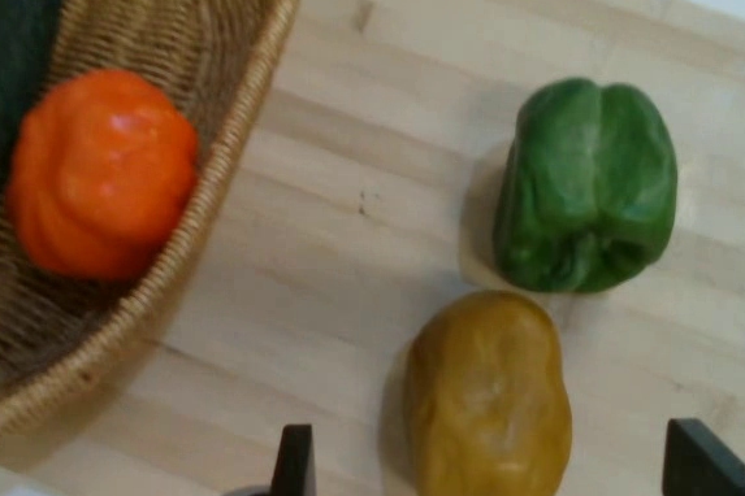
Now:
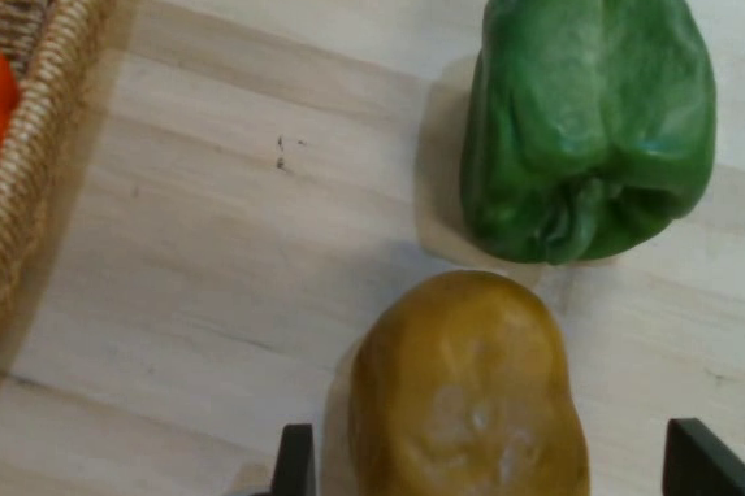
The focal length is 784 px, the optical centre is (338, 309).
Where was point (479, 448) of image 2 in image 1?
[496, 405]
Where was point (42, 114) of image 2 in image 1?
[224, 166]
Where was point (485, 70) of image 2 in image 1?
[515, 153]
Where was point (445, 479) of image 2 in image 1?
[472, 424]
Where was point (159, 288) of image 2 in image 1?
[270, 293]
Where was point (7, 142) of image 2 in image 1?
[203, 182]
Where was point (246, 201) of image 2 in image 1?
[335, 235]
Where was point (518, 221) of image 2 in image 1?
[533, 260]
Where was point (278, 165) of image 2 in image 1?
[360, 211]
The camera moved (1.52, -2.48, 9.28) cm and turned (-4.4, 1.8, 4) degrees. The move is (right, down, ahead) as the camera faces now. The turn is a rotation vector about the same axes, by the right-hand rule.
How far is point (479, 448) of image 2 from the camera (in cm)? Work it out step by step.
Match in image 1: (496, 405)
Lens distortion: small
Corrected for the turn = (496, 405) rotated by (4.4, -1.8, -4) degrees = (474, 334)
Parallax in y = 334 − 448 = -114 px
Pixels from centre = 334 − 309 = 25 px
Depth = (focal length × move down − pixels from centre × move ahead) / parallax = (784 × (-2.48) − 25 × 9.28) / (-114) = (-1944.32 − 232) / (-114) = -2176.32 / (-114) = 19.1 cm
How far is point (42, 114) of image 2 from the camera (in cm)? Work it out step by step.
Match in image 1: (224, 166)
Lens distortion: small
Corrected for the turn = (224, 166) rotated by (4.4, -1.8, -4) degrees = (185, 111)
Parallax in x = 185 − 42 = 143 px
Pixels from centre = 185 − 338 = -153 px
Depth = (focal length × move right − pixels from centre × move ahead) / parallax = (784 × 1.52 − (-153) × 9.28) / 143 = (1191.68 − (-1419.84)) / 143 = 2611.52 / 143 = 18.3 cm
